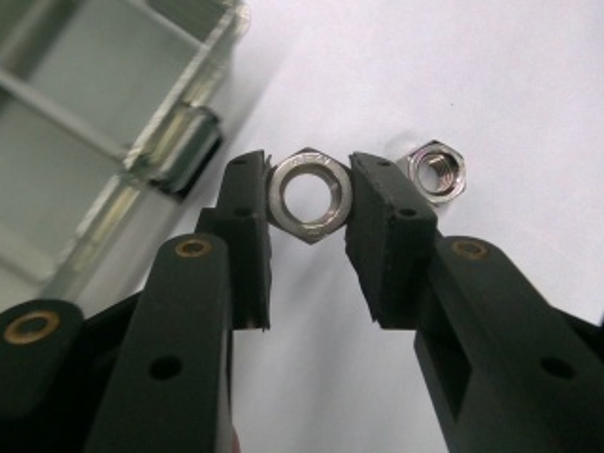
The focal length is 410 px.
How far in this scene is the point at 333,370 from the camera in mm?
142

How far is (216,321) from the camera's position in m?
0.061

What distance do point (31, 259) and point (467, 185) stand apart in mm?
152

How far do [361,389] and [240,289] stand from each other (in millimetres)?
80

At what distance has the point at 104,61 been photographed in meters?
0.133

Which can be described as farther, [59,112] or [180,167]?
[59,112]

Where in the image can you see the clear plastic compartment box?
(27,140)

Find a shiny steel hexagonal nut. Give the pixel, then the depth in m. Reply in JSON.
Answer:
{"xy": [312, 195], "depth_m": 0.141}

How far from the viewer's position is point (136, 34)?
0.444ft

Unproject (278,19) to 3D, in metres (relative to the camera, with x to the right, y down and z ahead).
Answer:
(-0.008, -0.073, 0.144)

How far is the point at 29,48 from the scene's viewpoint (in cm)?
12.9

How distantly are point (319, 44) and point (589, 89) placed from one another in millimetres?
111

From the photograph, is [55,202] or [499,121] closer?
[55,202]

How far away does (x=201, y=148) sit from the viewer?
111 mm

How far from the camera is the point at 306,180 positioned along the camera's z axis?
0.144 metres

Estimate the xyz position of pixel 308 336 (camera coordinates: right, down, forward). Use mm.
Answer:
(2, 38, 141)

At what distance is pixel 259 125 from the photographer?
0.463 feet

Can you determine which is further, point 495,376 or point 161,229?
point 161,229

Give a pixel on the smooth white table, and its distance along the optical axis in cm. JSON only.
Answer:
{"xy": [527, 83], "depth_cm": 16.2}

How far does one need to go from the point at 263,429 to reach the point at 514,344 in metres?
0.102
